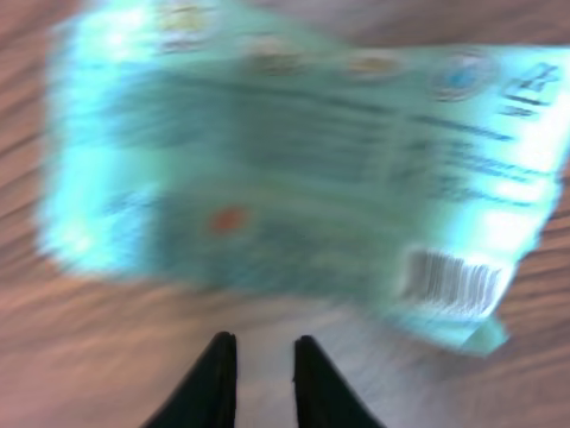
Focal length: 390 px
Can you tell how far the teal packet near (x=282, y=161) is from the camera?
About 0.112 m
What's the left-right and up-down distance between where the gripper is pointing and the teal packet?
Right 0.003 m, then up 0.038 m
